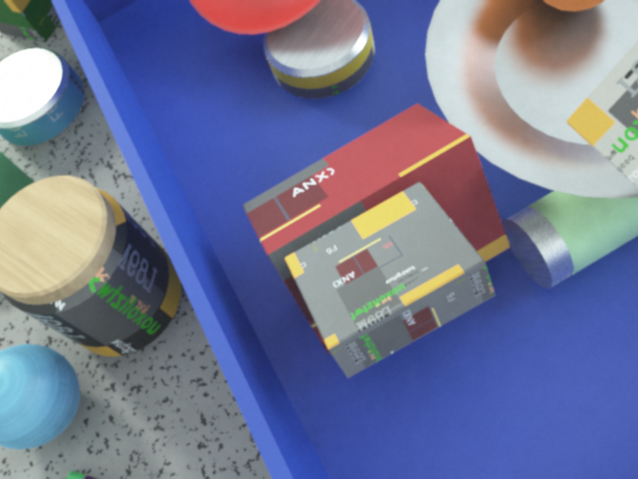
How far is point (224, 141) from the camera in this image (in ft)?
1.76

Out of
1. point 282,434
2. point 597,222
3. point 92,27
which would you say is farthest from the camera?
point 92,27

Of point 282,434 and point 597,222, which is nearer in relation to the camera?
point 282,434

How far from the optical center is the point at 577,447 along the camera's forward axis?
0.38m

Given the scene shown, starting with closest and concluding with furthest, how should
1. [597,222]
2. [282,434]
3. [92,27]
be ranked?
[282,434]
[597,222]
[92,27]

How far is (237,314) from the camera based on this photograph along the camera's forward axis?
16.59 inches

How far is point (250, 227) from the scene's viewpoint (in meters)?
0.49

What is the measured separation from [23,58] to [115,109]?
0.23 metres

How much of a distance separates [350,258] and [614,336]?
0.18 meters

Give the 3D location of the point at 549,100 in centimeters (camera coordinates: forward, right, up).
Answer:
(40.2, 13.8, 8.3)

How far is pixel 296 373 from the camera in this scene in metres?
0.44

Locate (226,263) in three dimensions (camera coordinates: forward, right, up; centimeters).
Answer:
(48.5, -6.7, -1.8)

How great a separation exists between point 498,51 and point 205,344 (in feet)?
0.89

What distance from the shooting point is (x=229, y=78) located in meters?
0.56

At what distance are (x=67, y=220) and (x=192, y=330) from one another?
121 mm

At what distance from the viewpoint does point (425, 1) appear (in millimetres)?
555

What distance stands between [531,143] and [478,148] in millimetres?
33

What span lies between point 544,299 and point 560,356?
37mm

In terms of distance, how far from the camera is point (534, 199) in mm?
454

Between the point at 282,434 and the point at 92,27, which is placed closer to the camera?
the point at 282,434

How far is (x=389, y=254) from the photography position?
33.1 centimetres

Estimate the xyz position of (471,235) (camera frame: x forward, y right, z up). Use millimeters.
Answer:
(395, 89, 2)
